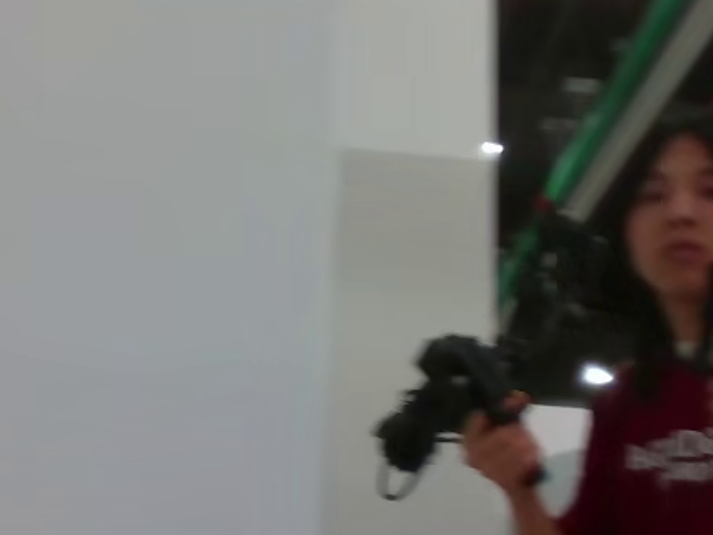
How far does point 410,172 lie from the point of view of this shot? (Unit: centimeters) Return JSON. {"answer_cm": 223.5}
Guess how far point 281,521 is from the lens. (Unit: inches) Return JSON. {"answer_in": 32.6}
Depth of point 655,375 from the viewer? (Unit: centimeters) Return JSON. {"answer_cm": 124.6}
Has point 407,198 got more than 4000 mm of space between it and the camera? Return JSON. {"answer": false}
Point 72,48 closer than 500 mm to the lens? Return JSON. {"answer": false}
